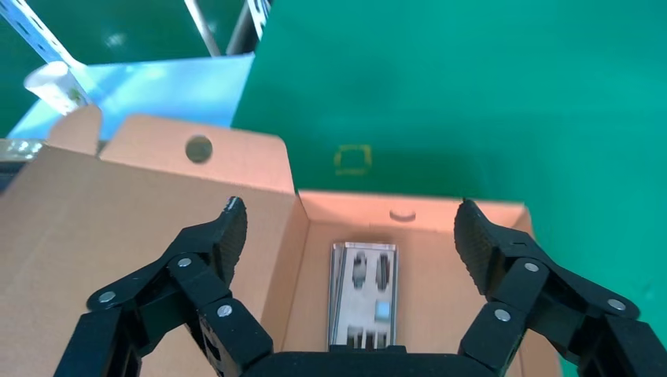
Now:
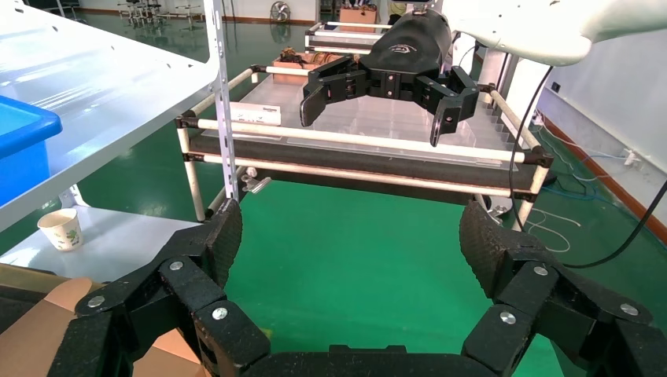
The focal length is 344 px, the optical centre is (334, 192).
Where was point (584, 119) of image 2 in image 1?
out of view
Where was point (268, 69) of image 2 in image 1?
out of view
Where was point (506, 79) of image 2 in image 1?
out of view
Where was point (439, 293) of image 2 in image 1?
[600, 64]
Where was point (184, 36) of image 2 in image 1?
out of view
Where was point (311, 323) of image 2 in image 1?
[425, 129]
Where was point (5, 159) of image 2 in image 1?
out of view
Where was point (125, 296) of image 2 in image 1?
on the gripper
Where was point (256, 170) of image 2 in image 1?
out of view
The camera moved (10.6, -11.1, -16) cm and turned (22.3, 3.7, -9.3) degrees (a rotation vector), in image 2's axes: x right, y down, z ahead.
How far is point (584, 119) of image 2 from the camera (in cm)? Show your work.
Same point in image 1: out of view, so can't triangulate
Depth: about 274.5 cm
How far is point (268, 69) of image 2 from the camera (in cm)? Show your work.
Same point in image 1: out of view, so can't triangulate
Depth: about 155.8 cm
